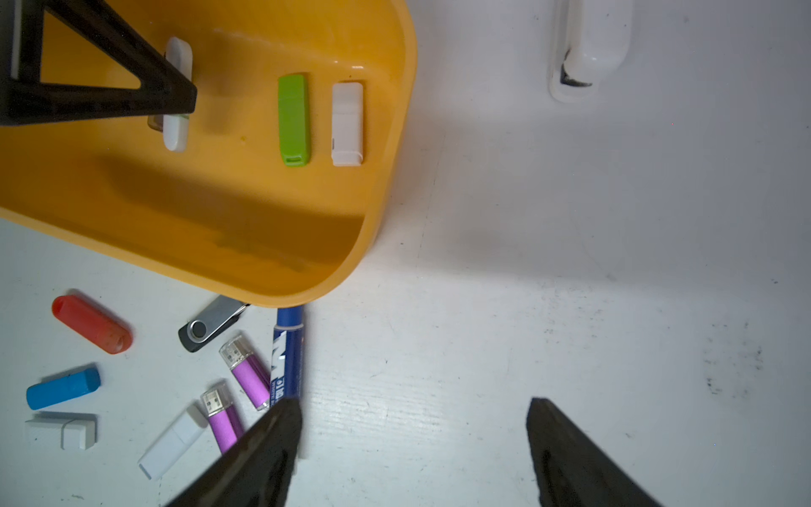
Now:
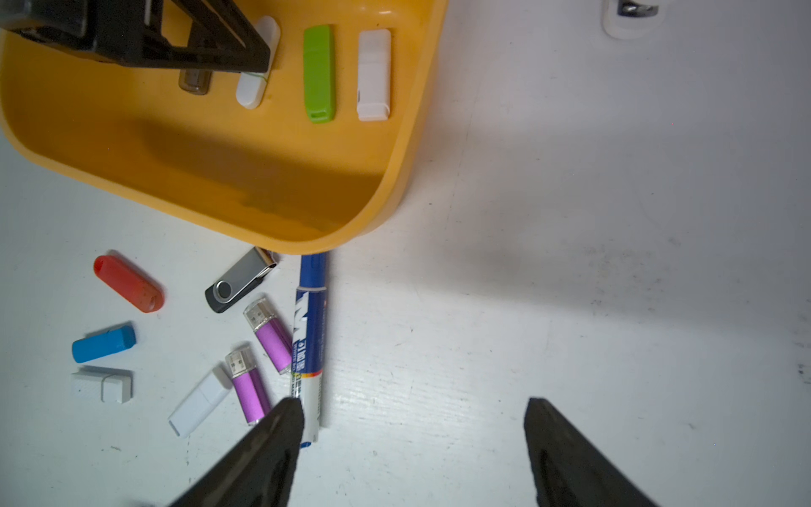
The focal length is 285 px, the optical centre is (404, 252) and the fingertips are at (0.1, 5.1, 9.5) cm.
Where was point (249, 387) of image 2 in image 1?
[225, 425]
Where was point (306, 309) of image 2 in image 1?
[284, 348]
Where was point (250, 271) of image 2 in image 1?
[227, 310]
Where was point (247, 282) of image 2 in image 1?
[223, 321]
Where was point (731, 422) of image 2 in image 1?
[658, 431]
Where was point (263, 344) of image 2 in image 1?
[240, 381]
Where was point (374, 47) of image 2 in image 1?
[347, 99]
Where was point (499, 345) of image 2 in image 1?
[466, 372]
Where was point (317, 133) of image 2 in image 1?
[292, 176]
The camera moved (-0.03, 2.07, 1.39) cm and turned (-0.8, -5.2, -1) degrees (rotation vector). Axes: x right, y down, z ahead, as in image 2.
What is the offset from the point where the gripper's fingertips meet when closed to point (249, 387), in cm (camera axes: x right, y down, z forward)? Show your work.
In image 1: (225, 425)
Lens distortion: small, but non-square pixels can throw off triangulation
Depth: about 19.5 cm
Right of the camera: about -10.7 cm
Down from the camera: about 8.6 cm
Offset = (right, down, depth) - fingertips = (-10.7, 8.6, 19.5) - (0.1, 5.1, 9.5) = (-10.8, 3.5, 10.0) cm
If I closed now, would that point be between the fingertips? no
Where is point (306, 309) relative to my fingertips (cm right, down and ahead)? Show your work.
In image 1: (284, 348)
Lens distortion: small, but non-square pixels can throw off triangulation
Depth: about 17.5 cm
Right of the camera: about -6.0 cm
Down from the camera: about 3.3 cm
Offset = (right, down, depth) - fingertips = (-6.0, 3.3, 17.5) - (0.1, 5.1, 9.5) = (-6.1, -1.8, 8.0) cm
If I closed now, would that point be between the fingertips? no
